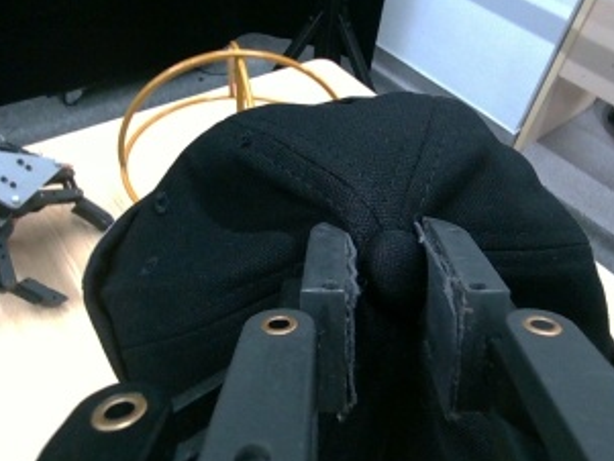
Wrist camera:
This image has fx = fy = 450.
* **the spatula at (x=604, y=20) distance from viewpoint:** Not in view
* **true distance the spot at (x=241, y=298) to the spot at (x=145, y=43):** 1.682 m
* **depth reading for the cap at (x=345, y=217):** 0.108 m
